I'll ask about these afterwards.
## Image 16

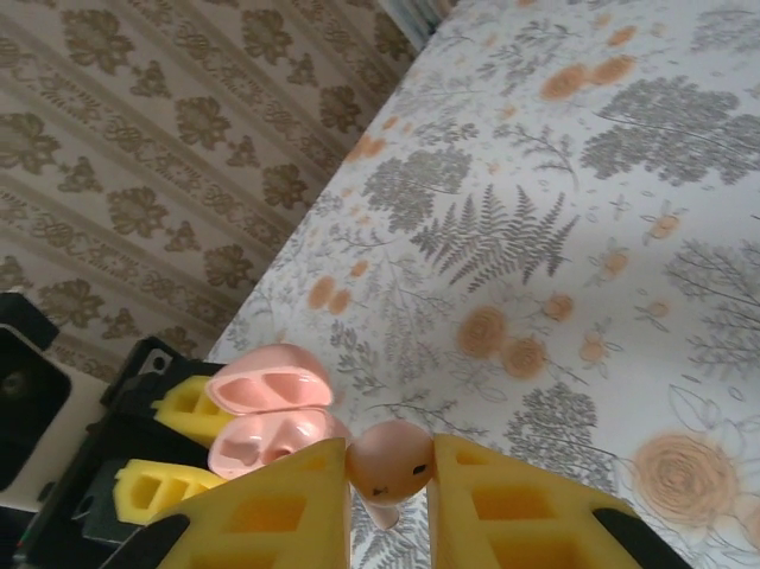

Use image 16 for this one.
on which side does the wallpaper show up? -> left
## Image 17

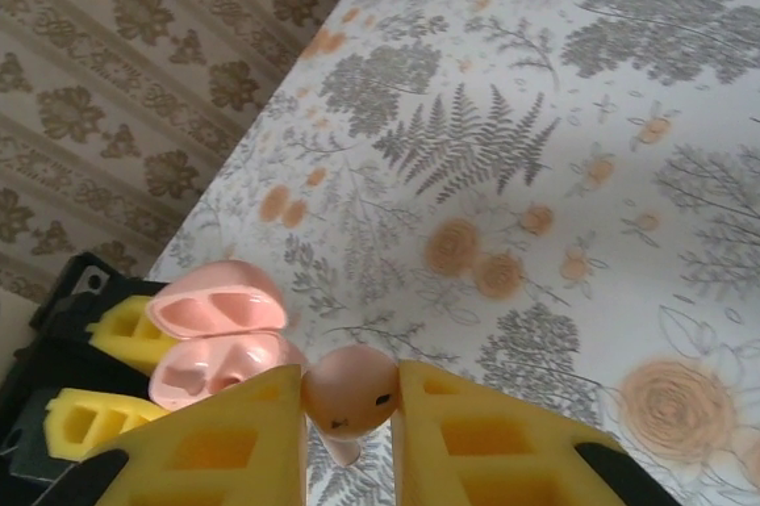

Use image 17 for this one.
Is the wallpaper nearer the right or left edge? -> left
